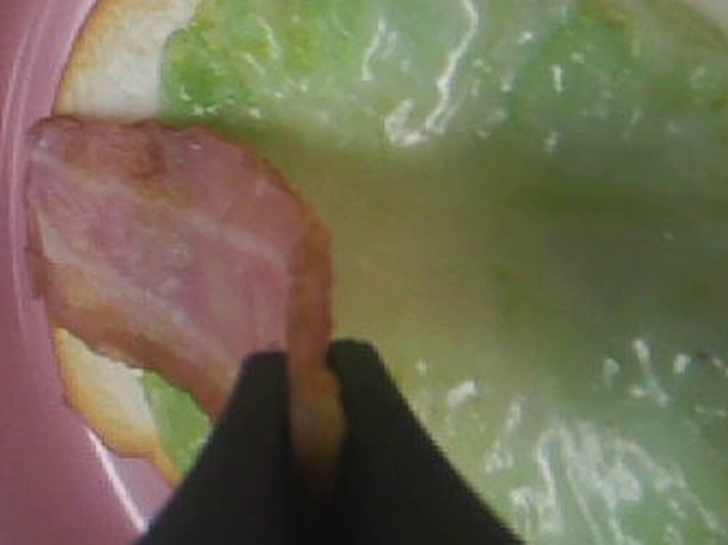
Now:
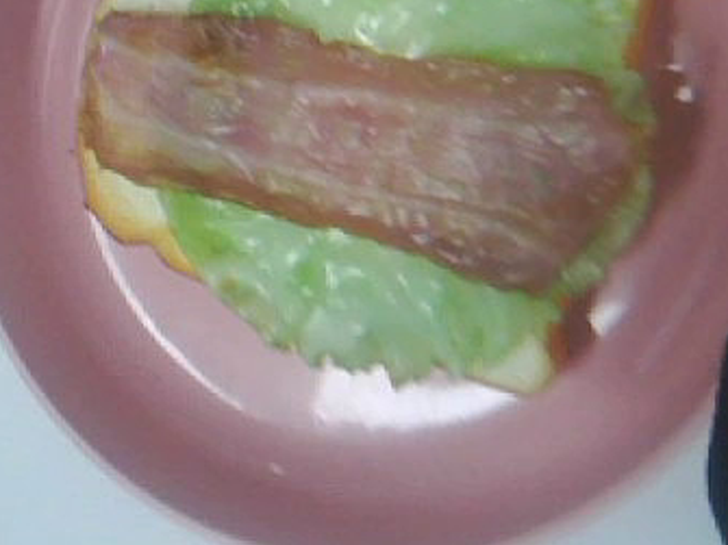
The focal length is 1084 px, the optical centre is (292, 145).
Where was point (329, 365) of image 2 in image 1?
out of view
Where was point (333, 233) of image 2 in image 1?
hidden
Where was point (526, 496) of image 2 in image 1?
out of view
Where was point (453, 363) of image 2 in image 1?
out of view
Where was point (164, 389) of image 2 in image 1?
out of view
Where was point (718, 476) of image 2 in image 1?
on the gripper
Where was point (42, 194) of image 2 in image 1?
[17, 379]
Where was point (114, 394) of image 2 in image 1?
out of view
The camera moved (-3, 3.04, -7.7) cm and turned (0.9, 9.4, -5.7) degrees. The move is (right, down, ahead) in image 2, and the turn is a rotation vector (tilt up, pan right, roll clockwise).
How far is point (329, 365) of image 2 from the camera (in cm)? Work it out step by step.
Match in image 1: out of view, so can't triangulate
Depth ≈ 26.6 cm
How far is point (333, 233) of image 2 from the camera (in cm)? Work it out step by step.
Match in image 1: hidden, so can't triangulate
Depth ≈ 24.7 cm
